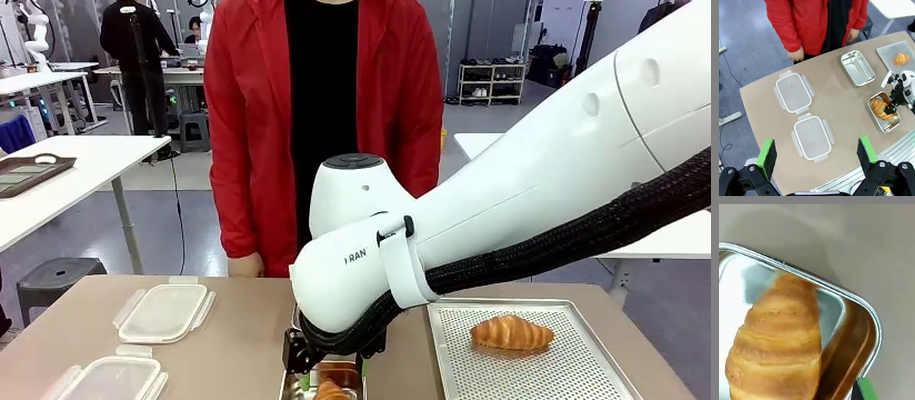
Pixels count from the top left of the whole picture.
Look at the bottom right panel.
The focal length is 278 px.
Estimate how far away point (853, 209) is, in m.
0.189
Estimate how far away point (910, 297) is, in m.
0.206
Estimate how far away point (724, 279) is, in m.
0.205
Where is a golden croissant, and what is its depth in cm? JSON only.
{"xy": [776, 355], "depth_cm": 17.7}
